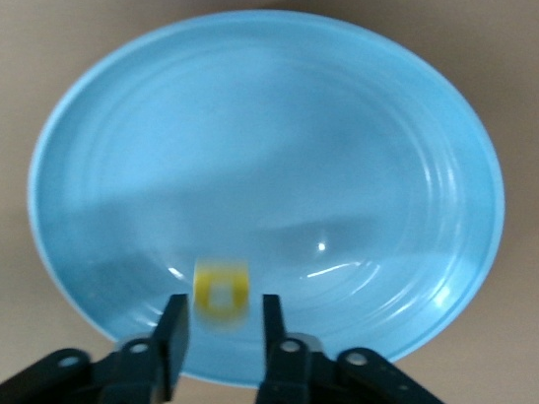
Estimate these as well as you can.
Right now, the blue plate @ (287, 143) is 3 in from the gripper tips.
